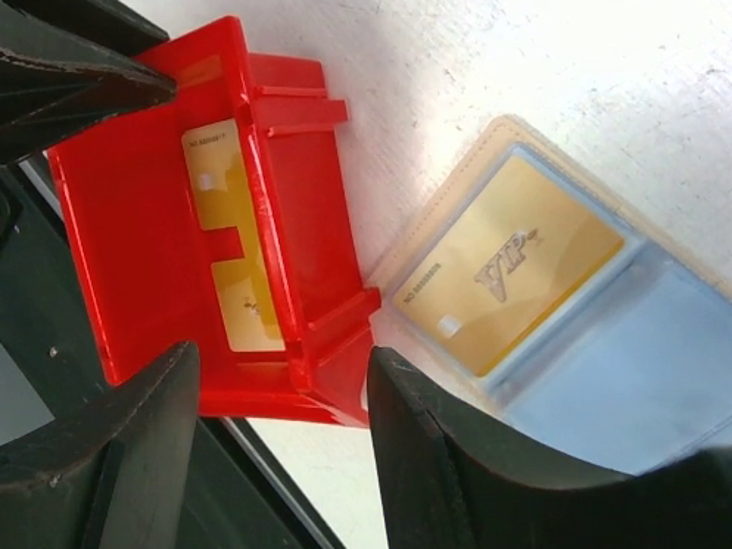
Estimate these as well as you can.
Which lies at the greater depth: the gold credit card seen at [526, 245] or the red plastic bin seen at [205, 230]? red plastic bin
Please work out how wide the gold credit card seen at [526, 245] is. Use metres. 0.055
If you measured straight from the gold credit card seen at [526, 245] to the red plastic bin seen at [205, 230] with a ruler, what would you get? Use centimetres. 15.1
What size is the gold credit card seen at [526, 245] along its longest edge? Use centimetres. 8.6
